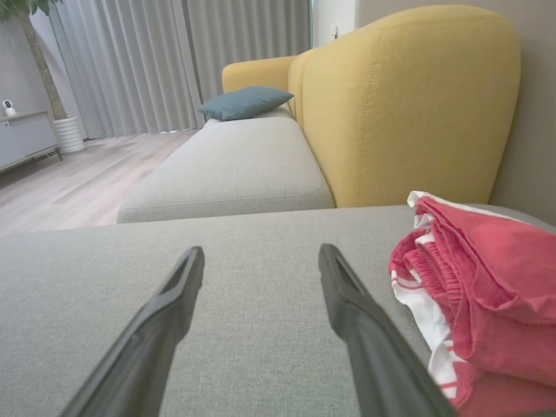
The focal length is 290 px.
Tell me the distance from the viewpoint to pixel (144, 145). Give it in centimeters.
Estimated at 309.2 cm.
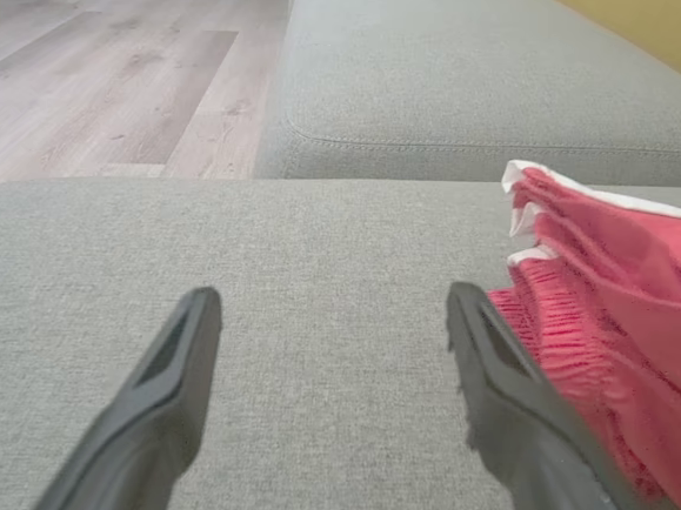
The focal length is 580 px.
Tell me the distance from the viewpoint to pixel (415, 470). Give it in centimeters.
Estimated at 20.6 cm.
